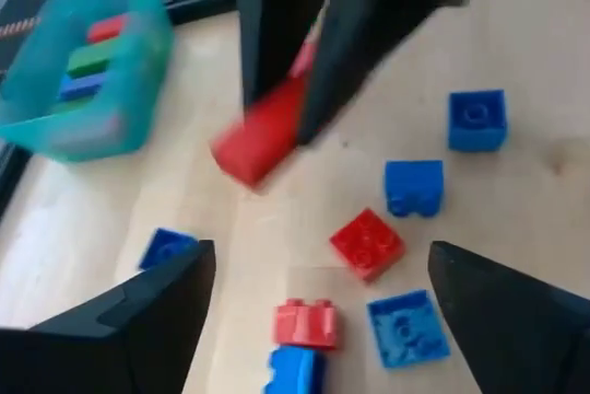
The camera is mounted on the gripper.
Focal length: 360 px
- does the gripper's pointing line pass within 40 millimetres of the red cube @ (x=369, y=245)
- no
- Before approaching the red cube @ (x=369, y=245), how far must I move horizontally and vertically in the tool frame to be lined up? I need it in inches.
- right by 1.4 inches, down by 1.5 inches
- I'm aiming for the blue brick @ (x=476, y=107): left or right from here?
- right
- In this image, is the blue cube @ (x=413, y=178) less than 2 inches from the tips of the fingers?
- no
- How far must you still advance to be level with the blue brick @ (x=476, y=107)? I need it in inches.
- 5.1 inches
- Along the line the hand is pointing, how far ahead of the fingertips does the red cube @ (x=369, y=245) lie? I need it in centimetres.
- 8.5 centimetres
